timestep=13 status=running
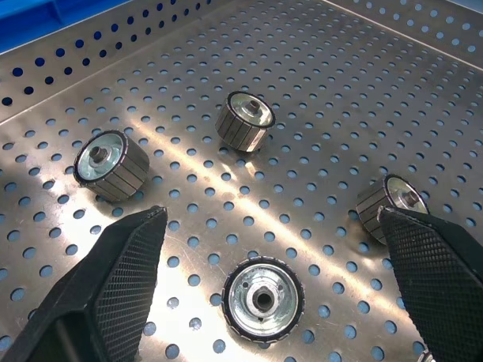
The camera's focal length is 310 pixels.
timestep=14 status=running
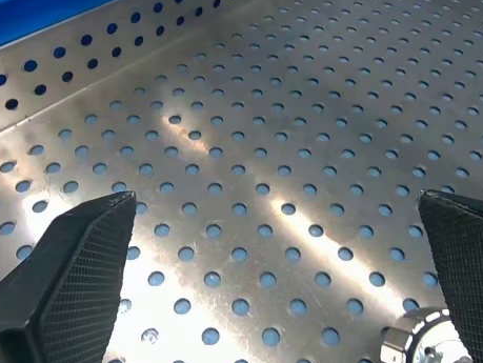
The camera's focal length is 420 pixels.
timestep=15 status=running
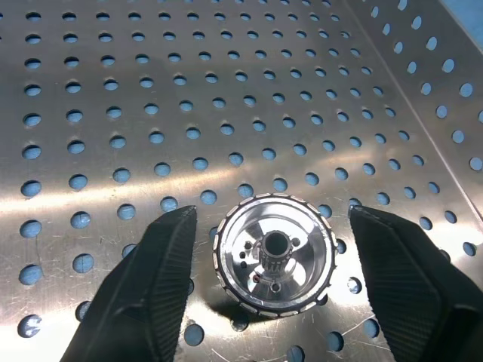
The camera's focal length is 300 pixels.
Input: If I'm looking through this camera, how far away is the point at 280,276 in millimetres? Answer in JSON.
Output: {"value_mm": 109}
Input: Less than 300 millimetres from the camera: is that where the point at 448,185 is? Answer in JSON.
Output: {"value": true}
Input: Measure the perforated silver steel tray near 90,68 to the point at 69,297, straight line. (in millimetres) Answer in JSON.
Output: {"value_mm": 121}
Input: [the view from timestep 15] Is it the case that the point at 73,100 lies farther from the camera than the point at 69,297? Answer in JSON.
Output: {"value": true}
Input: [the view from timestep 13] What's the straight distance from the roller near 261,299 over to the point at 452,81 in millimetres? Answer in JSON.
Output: {"value_mm": 296}
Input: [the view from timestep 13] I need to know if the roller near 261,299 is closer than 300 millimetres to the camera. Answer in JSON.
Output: {"value": true}
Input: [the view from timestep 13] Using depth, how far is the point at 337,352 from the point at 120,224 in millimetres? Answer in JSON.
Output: {"value_mm": 139}
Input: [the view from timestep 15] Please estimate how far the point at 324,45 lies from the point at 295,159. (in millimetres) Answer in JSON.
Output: {"value_mm": 101}
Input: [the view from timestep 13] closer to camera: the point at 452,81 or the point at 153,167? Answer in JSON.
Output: {"value": "point at 153,167"}
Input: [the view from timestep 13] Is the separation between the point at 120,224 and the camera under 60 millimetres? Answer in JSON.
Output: {"value": false}
